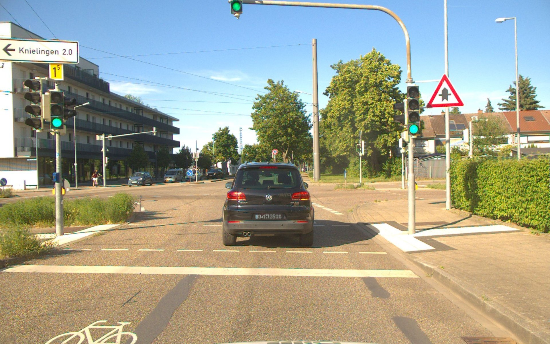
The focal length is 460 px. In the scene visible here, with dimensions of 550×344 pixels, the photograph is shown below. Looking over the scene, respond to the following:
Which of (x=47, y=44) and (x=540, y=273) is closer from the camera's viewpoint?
(x=540, y=273)

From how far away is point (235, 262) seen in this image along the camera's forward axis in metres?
7.68

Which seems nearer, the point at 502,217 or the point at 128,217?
the point at 502,217

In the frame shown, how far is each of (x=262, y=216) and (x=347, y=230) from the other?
3717 mm

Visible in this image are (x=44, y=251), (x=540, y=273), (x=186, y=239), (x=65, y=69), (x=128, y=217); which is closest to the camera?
(x=540, y=273)

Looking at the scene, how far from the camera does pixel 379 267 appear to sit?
7.45m

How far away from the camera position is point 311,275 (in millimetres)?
6767

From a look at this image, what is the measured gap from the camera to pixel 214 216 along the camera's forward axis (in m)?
15.3

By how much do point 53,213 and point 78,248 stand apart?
17.6 ft

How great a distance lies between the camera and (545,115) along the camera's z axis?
63.4 m

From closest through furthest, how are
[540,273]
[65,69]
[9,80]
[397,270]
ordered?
[540,273]
[397,270]
[65,69]
[9,80]

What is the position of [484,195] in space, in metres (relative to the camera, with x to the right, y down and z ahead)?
(5.50, 0.68, 12.41)

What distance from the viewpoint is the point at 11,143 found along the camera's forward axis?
4757 cm

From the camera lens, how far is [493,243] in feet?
29.1

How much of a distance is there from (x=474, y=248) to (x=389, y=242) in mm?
1879

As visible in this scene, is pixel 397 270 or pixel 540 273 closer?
pixel 540 273

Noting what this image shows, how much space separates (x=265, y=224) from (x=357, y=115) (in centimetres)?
3279

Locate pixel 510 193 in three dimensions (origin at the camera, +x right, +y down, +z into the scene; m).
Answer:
(5.53, 0.56, 11.07)

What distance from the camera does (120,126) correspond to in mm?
75378

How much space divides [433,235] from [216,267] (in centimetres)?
532

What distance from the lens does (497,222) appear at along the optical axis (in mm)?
11629

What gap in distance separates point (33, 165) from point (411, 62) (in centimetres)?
4855

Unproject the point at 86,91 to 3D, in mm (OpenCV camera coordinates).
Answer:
(-26619, -10286, 63868)
